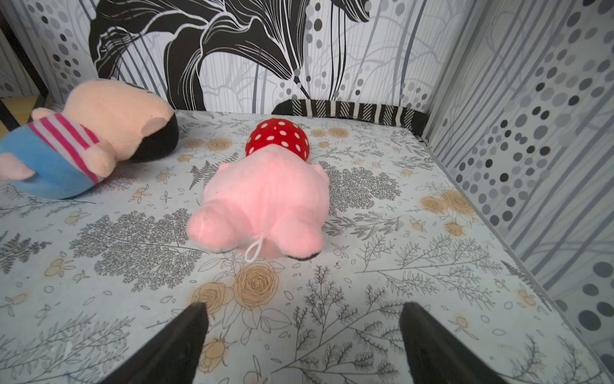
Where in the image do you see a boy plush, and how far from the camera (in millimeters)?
(82,142), 233 millimeters

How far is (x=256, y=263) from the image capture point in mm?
208

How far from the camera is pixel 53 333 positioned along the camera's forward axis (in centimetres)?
15.8

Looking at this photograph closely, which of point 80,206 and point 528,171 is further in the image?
point 528,171

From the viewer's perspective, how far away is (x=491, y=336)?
6.92 inches

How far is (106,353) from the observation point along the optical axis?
0.498 ft

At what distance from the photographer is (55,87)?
43.7 centimetres

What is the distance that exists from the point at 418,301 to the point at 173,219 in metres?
0.261

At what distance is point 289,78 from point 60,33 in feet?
1.364

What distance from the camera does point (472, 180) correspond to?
1.222 ft

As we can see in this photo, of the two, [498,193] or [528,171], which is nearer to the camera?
[528,171]

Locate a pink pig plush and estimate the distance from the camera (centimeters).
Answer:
[266, 199], 15.7 centimeters

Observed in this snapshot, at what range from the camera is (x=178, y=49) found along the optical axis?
0.412 metres

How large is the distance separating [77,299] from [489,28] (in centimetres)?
62.0

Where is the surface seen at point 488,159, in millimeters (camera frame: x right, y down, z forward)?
(296, -49, 346)

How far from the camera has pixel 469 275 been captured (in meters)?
0.214

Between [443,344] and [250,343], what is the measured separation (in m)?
0.139

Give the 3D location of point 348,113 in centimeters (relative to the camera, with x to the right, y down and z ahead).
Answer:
(9.4, -15.5, 45.8)

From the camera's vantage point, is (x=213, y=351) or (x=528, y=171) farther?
(x=528, y=171)
